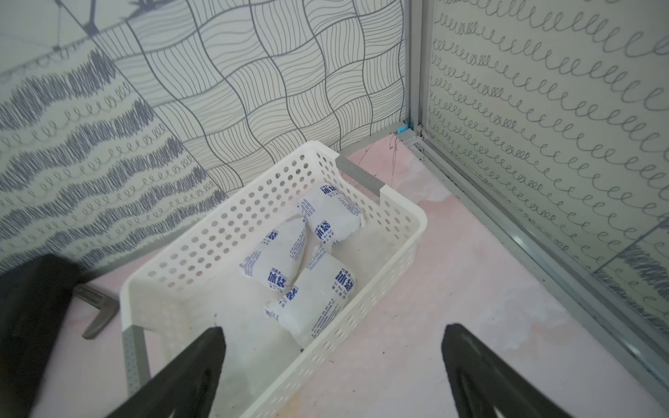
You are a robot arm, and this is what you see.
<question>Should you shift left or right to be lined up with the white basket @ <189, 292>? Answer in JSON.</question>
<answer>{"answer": "left"}</answer>
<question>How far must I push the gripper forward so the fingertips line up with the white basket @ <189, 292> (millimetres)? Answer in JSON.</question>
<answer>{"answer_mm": 184}</answer>
